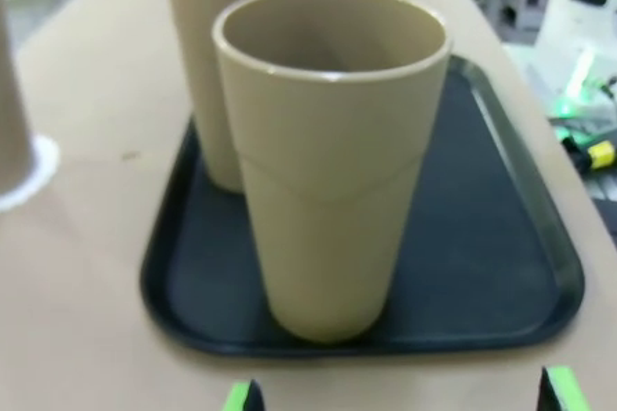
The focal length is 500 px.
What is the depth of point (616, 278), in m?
0.306
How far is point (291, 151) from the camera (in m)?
0.162
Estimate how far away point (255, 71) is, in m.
0.145
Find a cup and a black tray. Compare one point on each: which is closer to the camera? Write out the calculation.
Cup: at (364, 53), depth ≈ 21.6 cm
Black tray: at (490, 276), depth ≈ 29.8 cm
Depths: 21.6 < 29.8
Closer: cup
